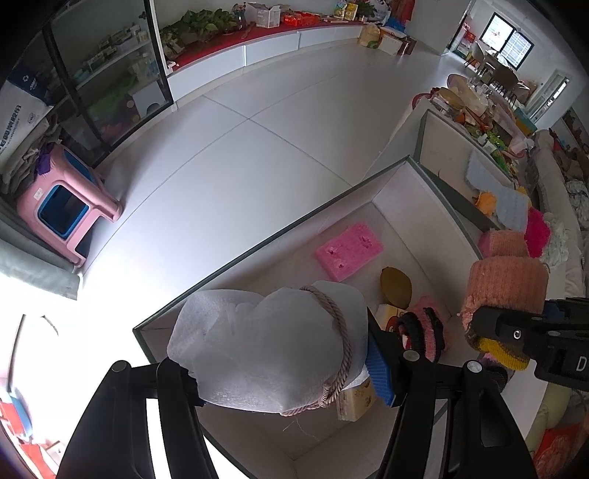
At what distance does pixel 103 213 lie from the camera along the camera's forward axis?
2.194ft

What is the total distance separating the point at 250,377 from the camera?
0.232 ft

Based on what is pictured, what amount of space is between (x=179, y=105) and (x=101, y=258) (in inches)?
35.31

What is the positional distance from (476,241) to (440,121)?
0.257 metres

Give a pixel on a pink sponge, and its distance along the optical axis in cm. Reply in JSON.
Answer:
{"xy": [348, 251], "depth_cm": 23.0}

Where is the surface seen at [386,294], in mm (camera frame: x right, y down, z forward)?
(98, 45, 228)

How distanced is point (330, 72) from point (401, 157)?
56.95 inches

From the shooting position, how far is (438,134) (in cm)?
34.4

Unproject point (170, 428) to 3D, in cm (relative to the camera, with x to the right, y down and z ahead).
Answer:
(-3.4, 4.8, 4.0)

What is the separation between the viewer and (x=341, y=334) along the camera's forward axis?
8.4 cm

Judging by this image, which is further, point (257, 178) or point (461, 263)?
point (257, 178)

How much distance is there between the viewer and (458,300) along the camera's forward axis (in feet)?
0.737

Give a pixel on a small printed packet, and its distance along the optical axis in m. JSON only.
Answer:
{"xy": [355, 404], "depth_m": 0.165}

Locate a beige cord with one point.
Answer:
(345,342)

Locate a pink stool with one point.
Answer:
(64, 206)

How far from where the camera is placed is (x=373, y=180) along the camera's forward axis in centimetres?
18.3

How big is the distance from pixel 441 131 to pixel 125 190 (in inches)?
45.27

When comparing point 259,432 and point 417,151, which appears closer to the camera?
point 259,432

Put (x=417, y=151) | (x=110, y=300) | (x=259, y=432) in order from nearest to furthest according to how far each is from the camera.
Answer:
1. (x=259, y=432)
2. (x=417, y=151)
3. (x=110, y=300)

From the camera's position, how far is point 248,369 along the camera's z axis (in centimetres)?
7.1

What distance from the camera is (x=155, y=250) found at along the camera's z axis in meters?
0.734
